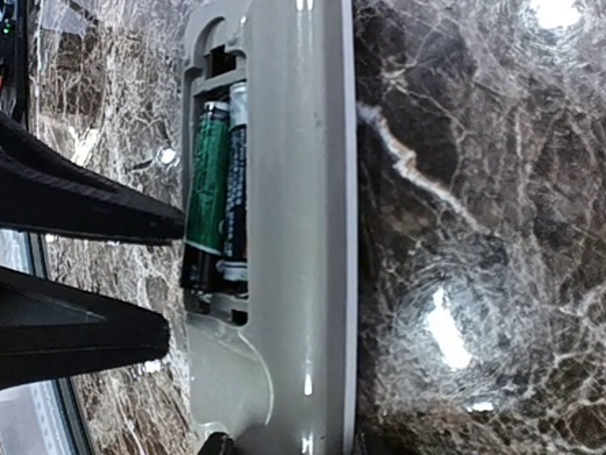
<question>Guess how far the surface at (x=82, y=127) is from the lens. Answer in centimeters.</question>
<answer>22.3</answer>
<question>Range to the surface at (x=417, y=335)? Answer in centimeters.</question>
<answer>8.9</answer>
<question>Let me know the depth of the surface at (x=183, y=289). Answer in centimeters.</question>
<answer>10.6</answer>
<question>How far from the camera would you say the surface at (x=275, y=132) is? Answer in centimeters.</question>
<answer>8.8</answer>
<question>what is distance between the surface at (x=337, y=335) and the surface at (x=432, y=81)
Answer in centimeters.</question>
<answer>5.3</answer>
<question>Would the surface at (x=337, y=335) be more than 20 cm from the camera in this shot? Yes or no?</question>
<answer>No</answer>
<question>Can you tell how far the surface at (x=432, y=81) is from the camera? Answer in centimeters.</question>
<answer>8.6</answer>
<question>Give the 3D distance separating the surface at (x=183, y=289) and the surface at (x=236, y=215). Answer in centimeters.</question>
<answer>2.3</answer>
